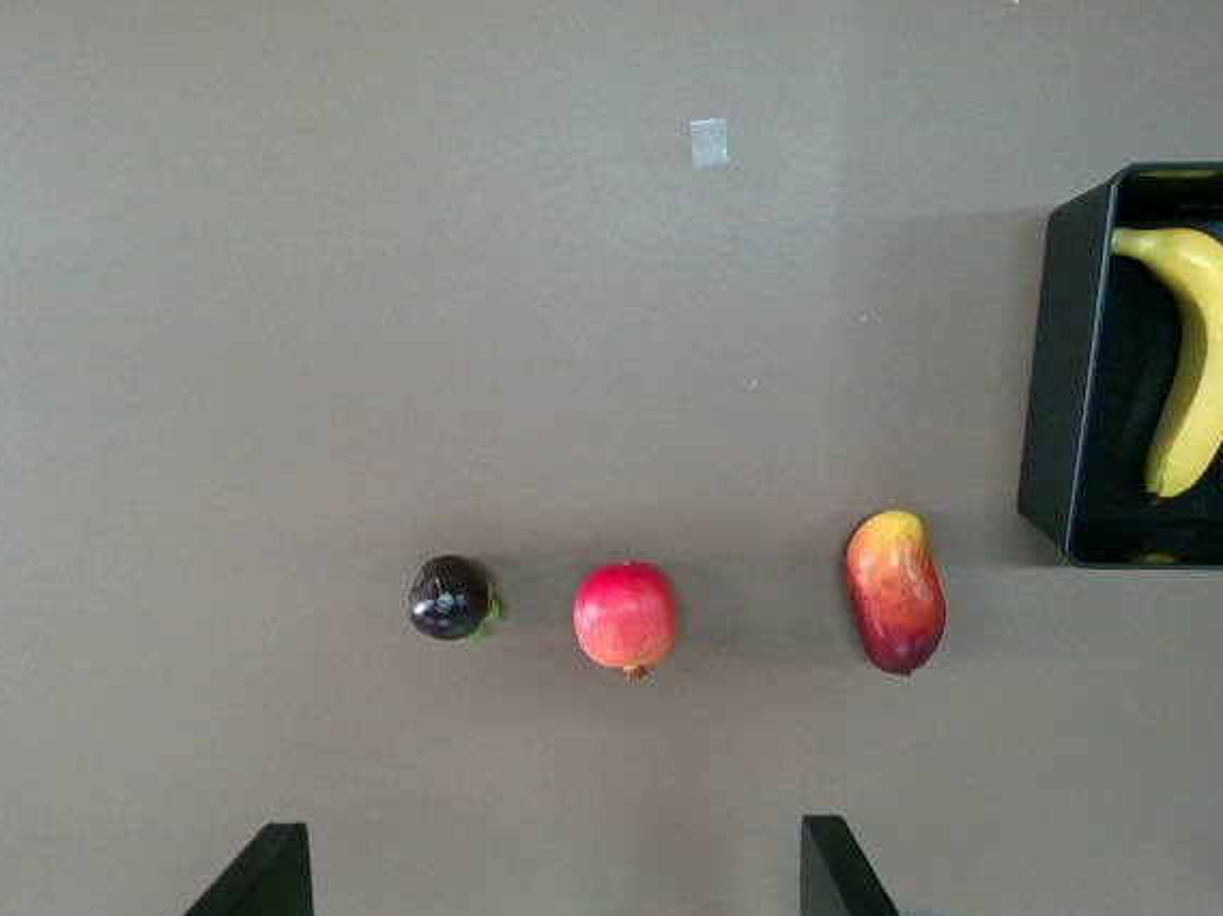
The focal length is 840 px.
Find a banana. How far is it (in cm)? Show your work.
Pixel: (1200, 272)
Endpoints: (1177, 229), (1209, 465)
Span in the image = sqrt((1209 - 1177)^2 + (465 - 229)^2) = 238 px
True span ≈ 16.1 cm
Distance from the camera = focal length * true span / span in the image = 840 * 16.1 / 238 = 56.8 cm
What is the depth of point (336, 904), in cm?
73.3
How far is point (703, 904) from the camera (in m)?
0.713
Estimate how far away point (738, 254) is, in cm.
58.5
